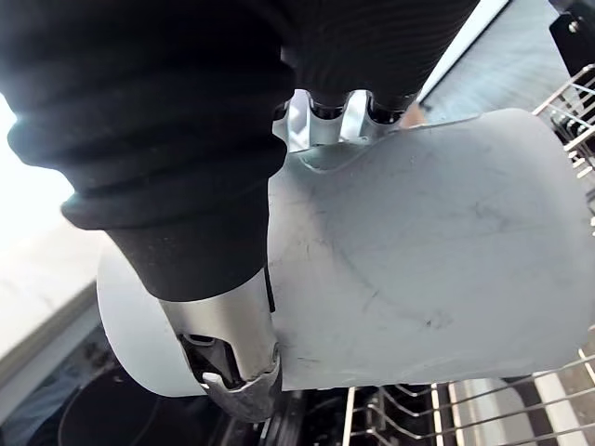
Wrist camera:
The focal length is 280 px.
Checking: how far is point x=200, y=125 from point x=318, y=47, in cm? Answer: 3.8 cm.
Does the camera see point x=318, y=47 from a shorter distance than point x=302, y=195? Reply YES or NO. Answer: YES.
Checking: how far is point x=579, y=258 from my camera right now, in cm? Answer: 8.2 cm.
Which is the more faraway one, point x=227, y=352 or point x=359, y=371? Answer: Point x=359, y=371.
